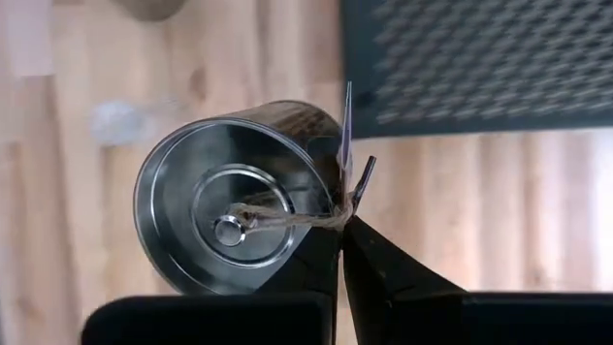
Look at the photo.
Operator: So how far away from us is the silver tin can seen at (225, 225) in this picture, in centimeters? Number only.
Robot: 11.8
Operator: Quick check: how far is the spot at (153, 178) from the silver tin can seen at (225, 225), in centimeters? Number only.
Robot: 3.2
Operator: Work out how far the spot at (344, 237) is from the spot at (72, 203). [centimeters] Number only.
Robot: 37.4
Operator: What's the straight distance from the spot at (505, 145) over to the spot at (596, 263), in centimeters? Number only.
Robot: 15.8
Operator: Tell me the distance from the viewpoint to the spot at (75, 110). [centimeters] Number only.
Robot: 34.2
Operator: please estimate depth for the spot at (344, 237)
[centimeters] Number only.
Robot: 8.8
